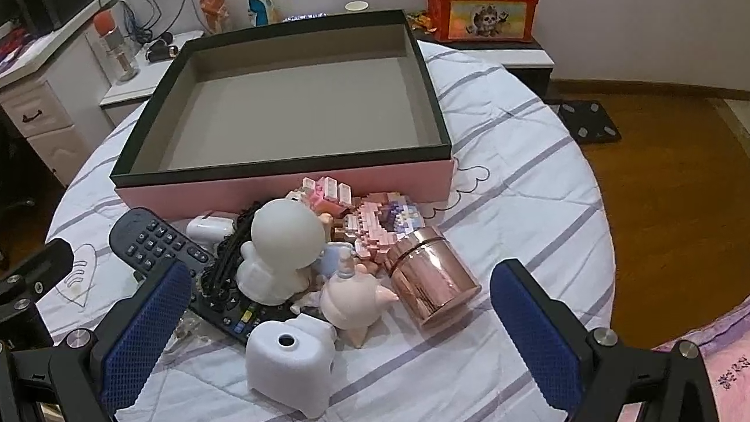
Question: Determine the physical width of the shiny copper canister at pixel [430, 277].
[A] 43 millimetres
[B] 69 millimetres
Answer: A

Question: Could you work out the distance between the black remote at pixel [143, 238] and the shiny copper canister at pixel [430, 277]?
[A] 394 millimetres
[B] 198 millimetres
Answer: B

